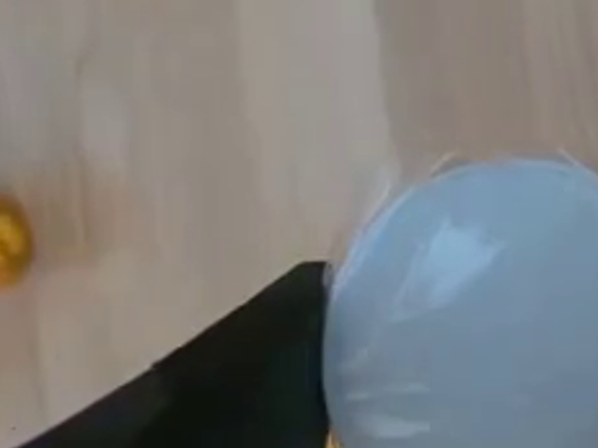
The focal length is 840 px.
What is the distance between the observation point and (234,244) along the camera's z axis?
0.981ft

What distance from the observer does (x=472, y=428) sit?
0.092 meters

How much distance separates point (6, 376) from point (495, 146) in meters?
0.203

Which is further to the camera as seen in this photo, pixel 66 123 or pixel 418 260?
pixel 66 123

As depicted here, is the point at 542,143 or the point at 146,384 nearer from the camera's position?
the point at 146,384

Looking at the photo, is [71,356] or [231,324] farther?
[71,356]

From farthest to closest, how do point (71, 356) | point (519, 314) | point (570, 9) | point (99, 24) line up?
point (71, 356) → point (99, 24) → point (570, 9) → point (519, 314)

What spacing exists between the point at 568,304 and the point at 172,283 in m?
0.232

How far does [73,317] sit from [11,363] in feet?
0.108

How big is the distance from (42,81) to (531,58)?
0.560ft

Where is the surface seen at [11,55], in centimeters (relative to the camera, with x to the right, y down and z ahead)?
(-9.9, -6.0, 31.1)

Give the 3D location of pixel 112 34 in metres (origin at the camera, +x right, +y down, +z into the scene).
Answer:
(-0.063, -0.065, 0.297)

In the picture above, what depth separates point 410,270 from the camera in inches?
3.67

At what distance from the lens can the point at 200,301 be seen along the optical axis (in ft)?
1.009

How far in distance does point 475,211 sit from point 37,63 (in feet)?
0.817

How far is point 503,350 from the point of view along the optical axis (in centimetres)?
9.1

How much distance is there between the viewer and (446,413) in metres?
0.093

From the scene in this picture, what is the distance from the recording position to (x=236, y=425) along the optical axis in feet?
0.239

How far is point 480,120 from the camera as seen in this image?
0.863 feet

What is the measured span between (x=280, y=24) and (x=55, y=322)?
139 mm

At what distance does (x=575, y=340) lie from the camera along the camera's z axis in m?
0.090

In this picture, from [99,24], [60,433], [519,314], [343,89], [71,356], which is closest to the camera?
[60,433]

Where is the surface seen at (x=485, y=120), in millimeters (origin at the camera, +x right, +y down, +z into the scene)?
(60, -33, 263)
